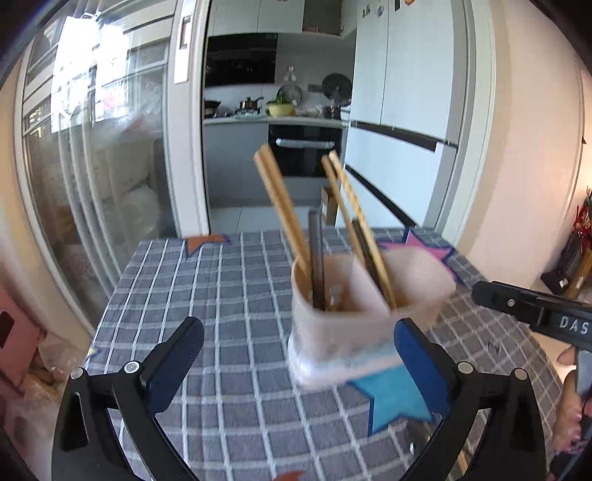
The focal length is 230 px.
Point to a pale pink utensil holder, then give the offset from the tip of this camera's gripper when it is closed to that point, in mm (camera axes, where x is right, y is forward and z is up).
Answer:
(355,318), offset (41, 24, -12)

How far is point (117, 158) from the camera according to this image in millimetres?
397

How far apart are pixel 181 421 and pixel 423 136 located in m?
0.84

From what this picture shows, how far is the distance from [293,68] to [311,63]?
0.619 ft

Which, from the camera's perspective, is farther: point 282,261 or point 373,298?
point 282,261

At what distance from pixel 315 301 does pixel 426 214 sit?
0.57 meters

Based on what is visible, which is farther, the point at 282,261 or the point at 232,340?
the point at 282,261

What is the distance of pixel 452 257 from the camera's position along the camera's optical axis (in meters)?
0.46

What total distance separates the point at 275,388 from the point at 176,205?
0.40 metres

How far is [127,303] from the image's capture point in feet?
0.97

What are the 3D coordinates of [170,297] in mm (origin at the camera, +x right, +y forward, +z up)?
(-204, 320, -71)

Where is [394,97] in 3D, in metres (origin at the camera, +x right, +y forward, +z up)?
(0.371, 0.678, 0.606)

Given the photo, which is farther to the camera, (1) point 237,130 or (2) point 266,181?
(1) point 237,130

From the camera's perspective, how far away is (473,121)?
0.35 metres

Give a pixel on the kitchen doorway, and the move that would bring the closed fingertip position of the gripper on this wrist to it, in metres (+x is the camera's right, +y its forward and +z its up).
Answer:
(273,110), offset (-0.204, 1.477, 1.208)

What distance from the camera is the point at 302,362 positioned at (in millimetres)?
208

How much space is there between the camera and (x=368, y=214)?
1.03 metres

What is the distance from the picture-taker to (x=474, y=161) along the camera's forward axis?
386mm

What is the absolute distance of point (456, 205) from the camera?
1.544 ft

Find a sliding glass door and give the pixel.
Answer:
(91, 147)

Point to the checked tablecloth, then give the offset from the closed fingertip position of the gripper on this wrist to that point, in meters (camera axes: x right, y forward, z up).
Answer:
(229,288), offset (-0.110, 0.218, -0.022)
